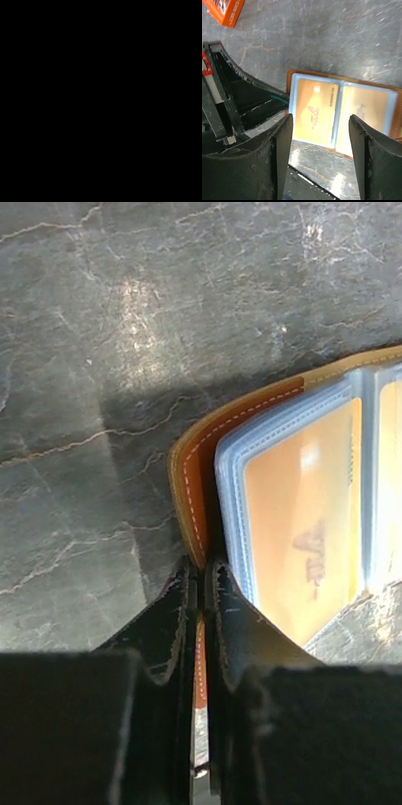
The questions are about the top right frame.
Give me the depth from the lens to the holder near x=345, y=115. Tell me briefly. I'd estimate 215 millimetres.
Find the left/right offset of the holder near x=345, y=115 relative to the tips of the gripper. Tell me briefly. 31 millimetres right, more or less.
